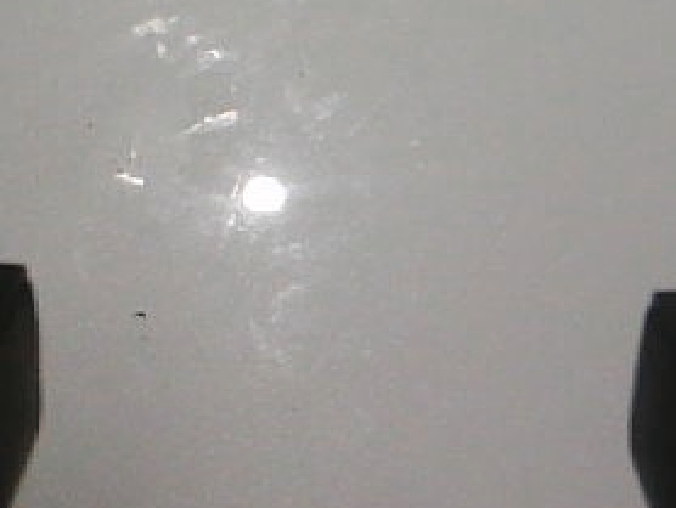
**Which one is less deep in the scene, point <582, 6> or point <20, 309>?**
point <20, 309>

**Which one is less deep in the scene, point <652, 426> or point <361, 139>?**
point <652, 426>

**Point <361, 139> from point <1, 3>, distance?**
5.4in

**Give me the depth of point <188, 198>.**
14.7in

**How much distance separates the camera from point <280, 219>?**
14.6in

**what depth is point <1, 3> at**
16.2in

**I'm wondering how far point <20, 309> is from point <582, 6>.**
13.2in

